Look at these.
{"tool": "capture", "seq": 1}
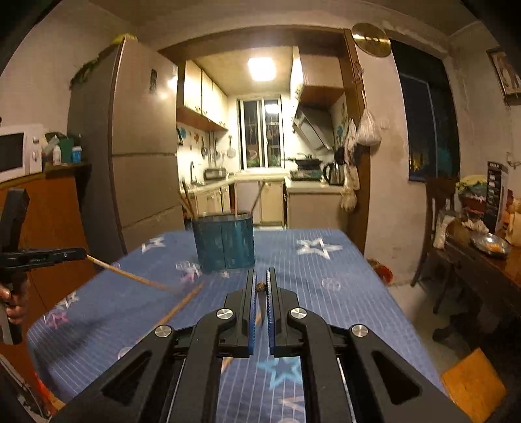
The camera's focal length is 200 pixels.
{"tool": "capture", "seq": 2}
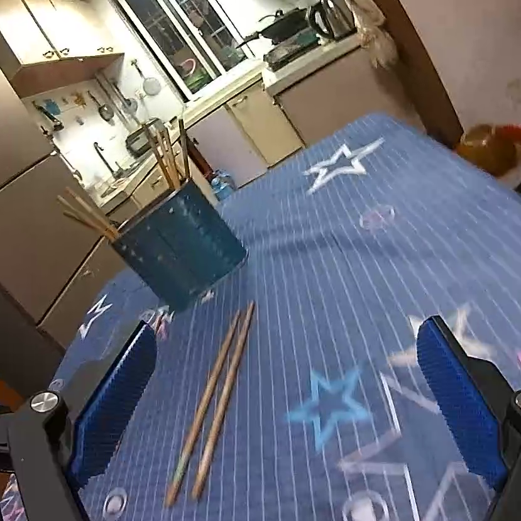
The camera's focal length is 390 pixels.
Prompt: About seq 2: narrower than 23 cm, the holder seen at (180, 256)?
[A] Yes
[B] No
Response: [A]

